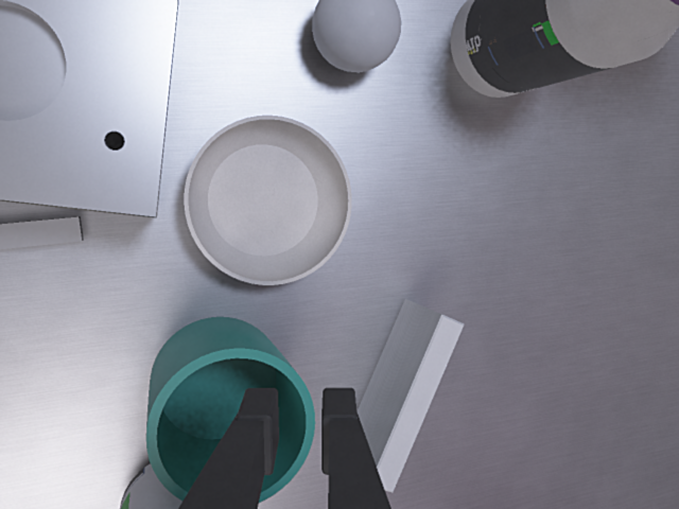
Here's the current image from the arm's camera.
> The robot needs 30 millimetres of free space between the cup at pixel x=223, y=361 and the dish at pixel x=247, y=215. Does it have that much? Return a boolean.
false
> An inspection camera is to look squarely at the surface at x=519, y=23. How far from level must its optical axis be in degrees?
0°
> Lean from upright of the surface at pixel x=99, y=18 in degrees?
90°
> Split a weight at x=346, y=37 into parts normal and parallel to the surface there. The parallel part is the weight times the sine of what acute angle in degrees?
43°
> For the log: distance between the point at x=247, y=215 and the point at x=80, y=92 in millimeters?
94 millimetres
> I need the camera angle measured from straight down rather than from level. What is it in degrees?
18°
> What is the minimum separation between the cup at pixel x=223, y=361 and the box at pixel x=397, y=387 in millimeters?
42 millimetres
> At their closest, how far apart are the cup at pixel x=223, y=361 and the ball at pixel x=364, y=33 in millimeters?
124 millimetres
